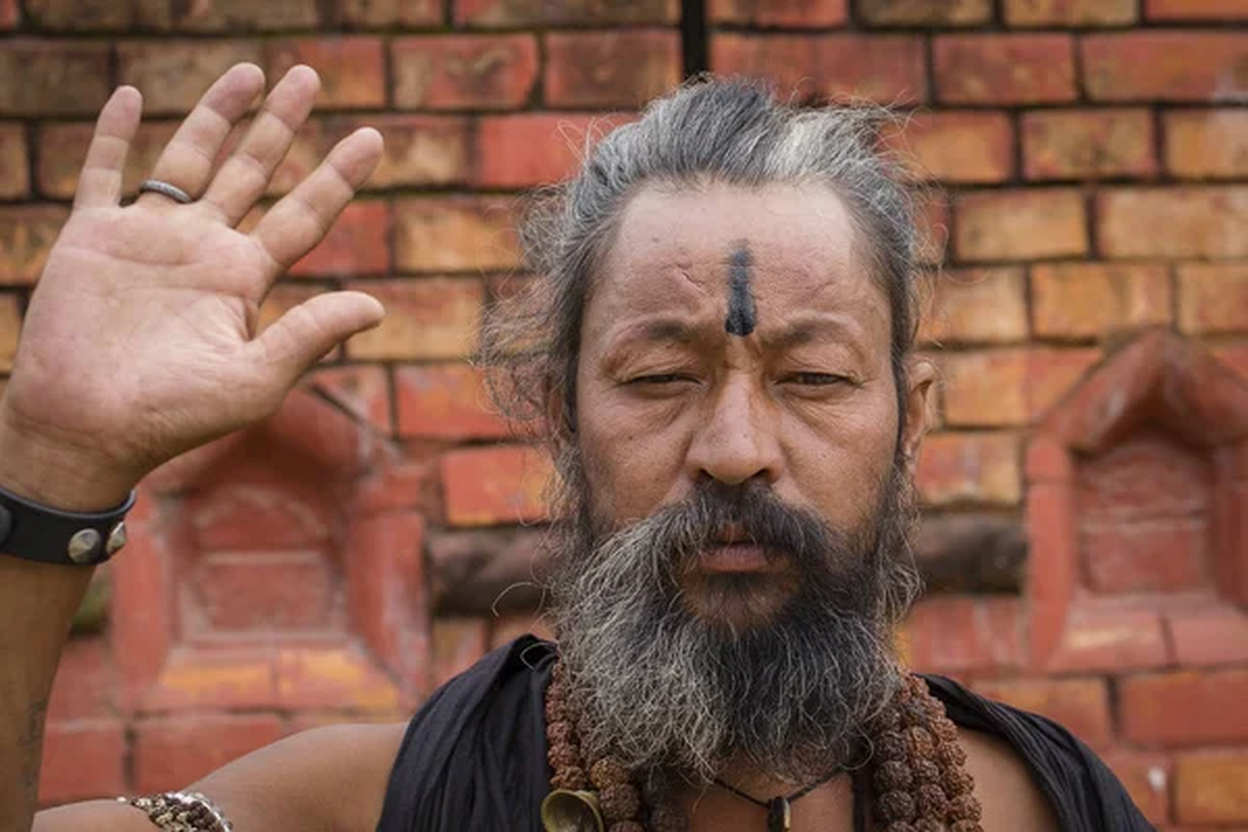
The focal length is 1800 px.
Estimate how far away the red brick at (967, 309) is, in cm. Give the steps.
Endpoints: (921, 319), (1028, 319)
Actual span ~ 20.7 cm
Span in pixels = 1028 - 921 = 107 px
Distance = focal length * actual span / span in pixels = 1800 * 20.7 / 107 = 348.2 cm
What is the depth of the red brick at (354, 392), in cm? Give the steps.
Endpoints: (312, 374), (392, 430)
Actual span ~ 18.8 cm
Span in pixels = sqrt((392 - 312)**2 + (430 - 374)**2) = 98 px
Distance = focal length * actual span / span in pixels = 1800 * 18.8 / 98 = 345.3 cm
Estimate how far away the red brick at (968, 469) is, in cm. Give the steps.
Endpoints: (917, 470), (1021, 470)
Actual span ~ 20.5 cm
Span in pixels = 1021 - 917 = 104 px
Distance = focal length * actual span / span in pixels = 1800 * 20.5 / 104 = 354.8 cm
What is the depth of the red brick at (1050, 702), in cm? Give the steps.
Endpoints: (975, 680), (1110, 742)
Actual span ~ 28.9 cm
Span in pixels = sqrt((1110 - 975)**2 + (742 - 680)**2) = 149 px
Distance = focal length * actual span / span in pixels = 1800 * 28.9 / 149 = 349.1 cm
